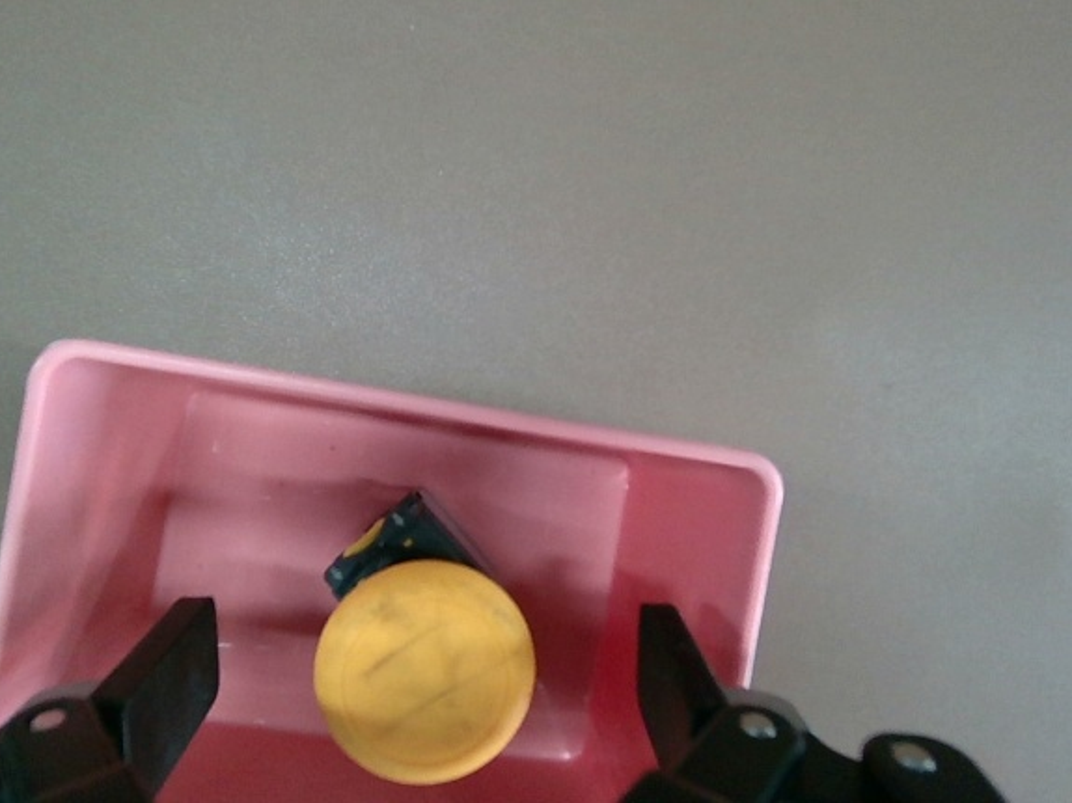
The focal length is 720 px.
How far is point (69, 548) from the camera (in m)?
0.146
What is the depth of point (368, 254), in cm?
20.4
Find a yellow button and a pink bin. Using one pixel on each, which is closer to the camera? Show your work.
Yellow button: pixel (426, 654), depth ~ 12.4 cm
Pink bin: pixel (172, 476), depth ~ 19.6 cm
Comparison: 12.4 < 19.6
Closer to the camera: yellow button
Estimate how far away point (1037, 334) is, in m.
0.228
